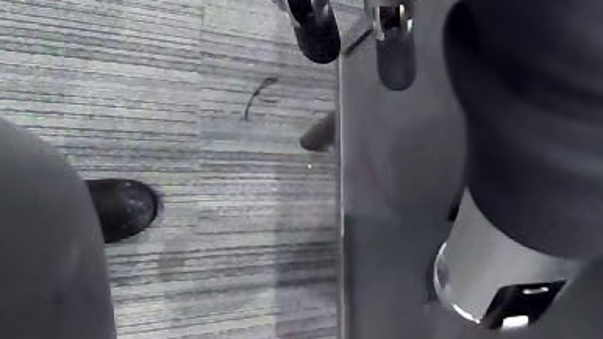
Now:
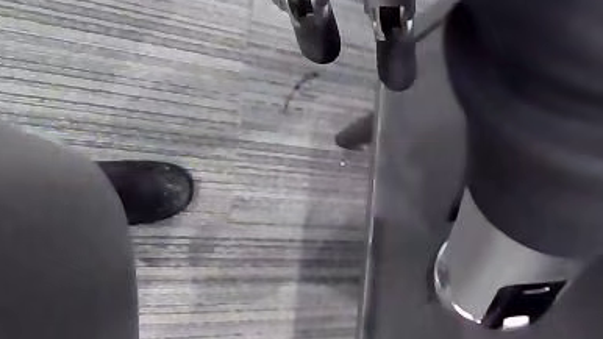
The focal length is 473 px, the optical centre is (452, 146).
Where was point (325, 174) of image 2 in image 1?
[293, 177]
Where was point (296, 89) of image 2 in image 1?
[255, 96]
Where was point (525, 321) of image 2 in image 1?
on the gripper
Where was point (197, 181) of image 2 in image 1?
[161, 196]
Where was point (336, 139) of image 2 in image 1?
[301, 142]
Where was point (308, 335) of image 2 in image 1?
[291, 338]
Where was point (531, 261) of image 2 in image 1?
on the gripper
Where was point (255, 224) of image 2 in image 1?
[226, 233]
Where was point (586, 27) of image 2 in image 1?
on the gripper
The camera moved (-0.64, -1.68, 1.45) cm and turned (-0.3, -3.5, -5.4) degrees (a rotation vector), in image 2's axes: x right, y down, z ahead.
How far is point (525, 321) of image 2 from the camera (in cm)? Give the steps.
In image 1: it moves with the camera, so can't triangulate
Depth ≈ 14.5 cm
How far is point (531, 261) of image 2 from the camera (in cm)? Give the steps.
In image 1: it moves with the camera, so can't triangulate
Depth ≈ 10.9 cm
